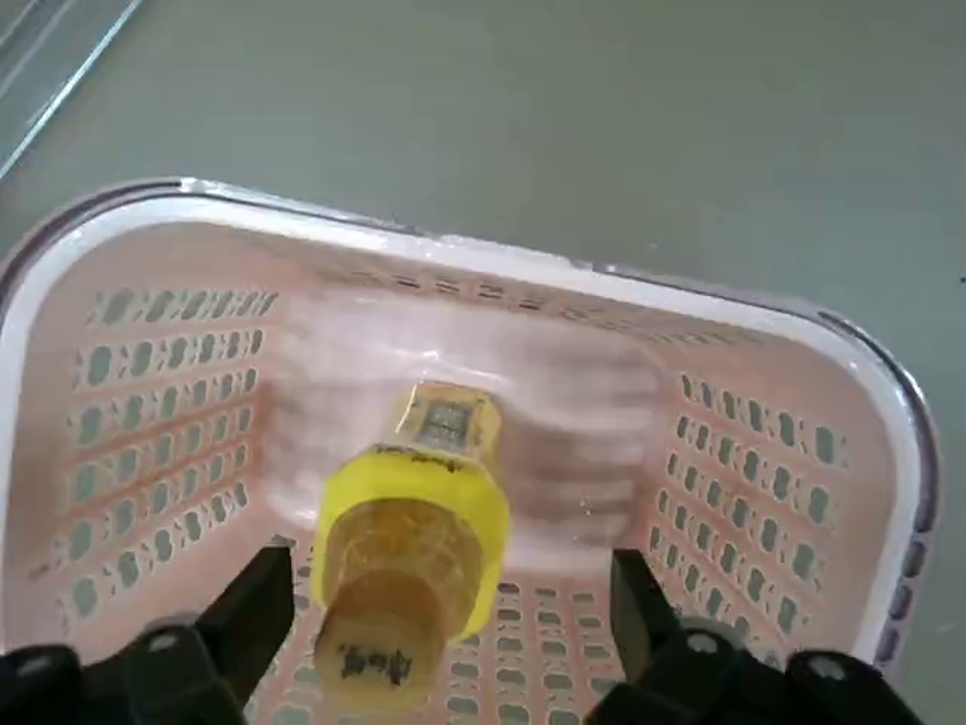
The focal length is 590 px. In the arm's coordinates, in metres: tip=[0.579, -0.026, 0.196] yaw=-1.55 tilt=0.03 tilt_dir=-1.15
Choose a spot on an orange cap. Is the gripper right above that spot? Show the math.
Orange cap: pixel (396, 582)
Where the gripper would land: (455, 555)
Offset right in the image ≈ -0.013 m
Offset up in the image ≈ -0.001 m
Image right, in the arm's axes = (cos(yaw), sin(yaw)) = (cos(-1.55), sin(-1.55)) = (0.021, -1.000)
Image up, in the arm's axes = (-sin(yaw), cos(yaw)) = (1.000, 0.021)
Move = offset right × image right + offset up × image up = -0.013 × (0.021, -1.000) + (-0.001) × (1.000, 0.021) = (-0.001, 0.013) m
New position = tip + move = (0.579, -0.026) + (-0.001, 0.013) = (0.578, -0.013) m
Distance to move = √((-0.001)² + 0.013²) = 0.013 m
Lined up (within 0.02 m)? 0.013 < 0.02, so yes
